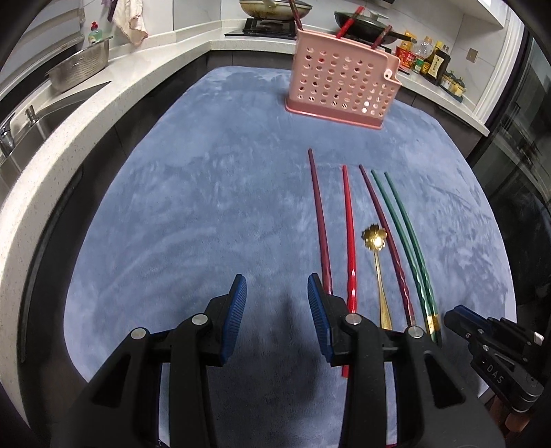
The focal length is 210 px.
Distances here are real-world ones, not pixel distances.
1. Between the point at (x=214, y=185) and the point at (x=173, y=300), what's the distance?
approx. 127mm
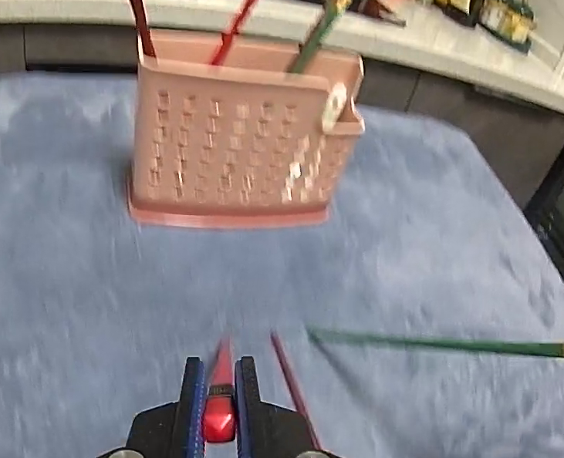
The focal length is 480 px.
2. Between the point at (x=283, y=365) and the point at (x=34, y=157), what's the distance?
approx. 304mm
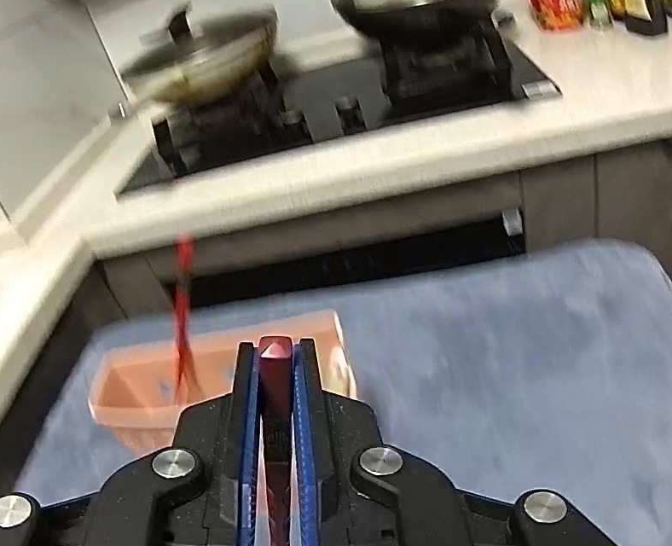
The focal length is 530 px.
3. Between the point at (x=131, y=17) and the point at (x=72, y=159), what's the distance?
approx. 414mm
